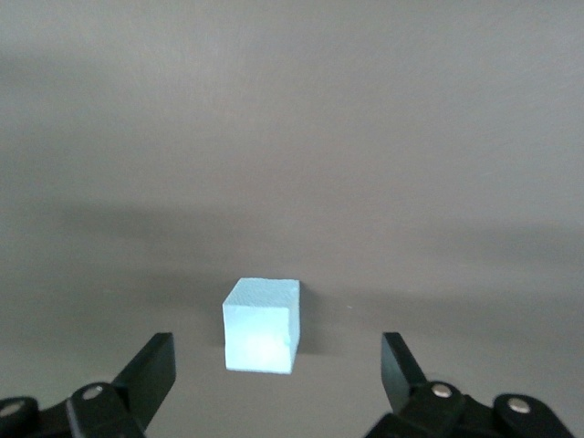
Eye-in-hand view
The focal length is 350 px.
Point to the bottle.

I can't see the bottle here.

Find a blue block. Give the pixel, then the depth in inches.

(261, 325), 11 inches

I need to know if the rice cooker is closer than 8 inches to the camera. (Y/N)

I don't see a rice cooker.

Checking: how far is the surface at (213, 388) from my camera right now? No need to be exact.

15 inches

